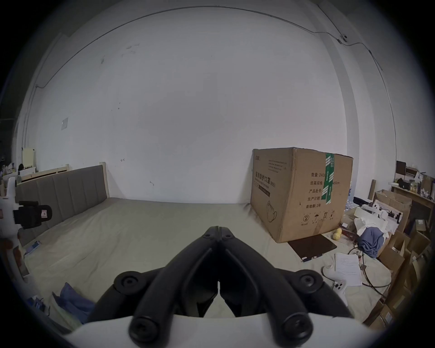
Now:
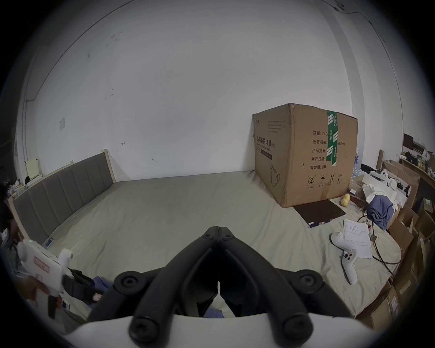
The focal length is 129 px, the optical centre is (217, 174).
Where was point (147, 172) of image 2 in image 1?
[143, 194]
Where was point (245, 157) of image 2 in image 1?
[242, 190]
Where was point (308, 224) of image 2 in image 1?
[301, 259]
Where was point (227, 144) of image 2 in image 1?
[226, 176]
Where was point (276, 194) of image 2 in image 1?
[271, 229]
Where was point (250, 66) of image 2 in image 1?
[256, 101]
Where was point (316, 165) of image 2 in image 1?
[311, 204]
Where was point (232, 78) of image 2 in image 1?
[237, 112]
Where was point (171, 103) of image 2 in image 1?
[176, 129]
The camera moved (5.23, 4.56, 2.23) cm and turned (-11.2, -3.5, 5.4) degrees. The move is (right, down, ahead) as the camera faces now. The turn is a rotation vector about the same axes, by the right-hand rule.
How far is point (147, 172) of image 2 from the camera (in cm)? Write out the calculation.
Match in image 1: (143, 194)
Lens distortion: too large to triangulate
Depth ≈ 116.5 cm
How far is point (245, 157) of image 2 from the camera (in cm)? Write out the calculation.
Match in image 1: (242, 190)
Lens distortion: small
Without the rotation = (242, 190) rotated by (11.2, 3.5, -5.4) degrees = (250, 162)
Disparity in x = 250 − 245 = 5 px, too small to triangulate
Depth ≈ 113.2 cm
